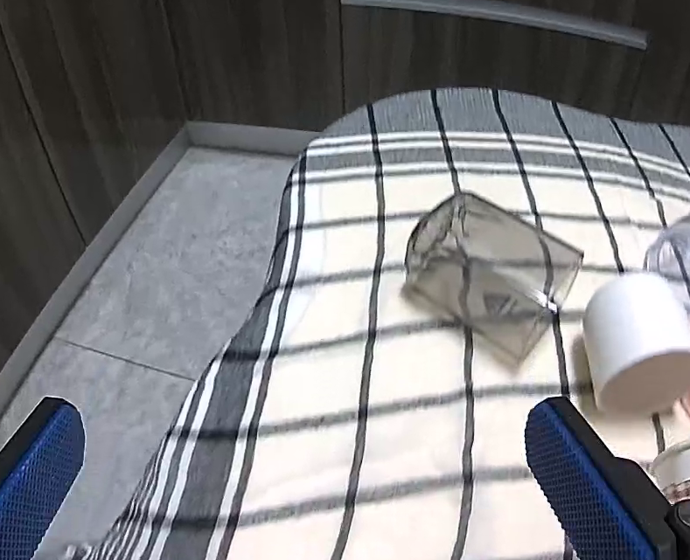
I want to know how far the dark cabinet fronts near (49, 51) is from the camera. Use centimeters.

70.9

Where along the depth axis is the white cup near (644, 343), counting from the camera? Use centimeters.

24.7

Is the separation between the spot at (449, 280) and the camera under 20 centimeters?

no

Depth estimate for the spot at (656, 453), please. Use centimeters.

26.6

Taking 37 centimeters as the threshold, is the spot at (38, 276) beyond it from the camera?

yes

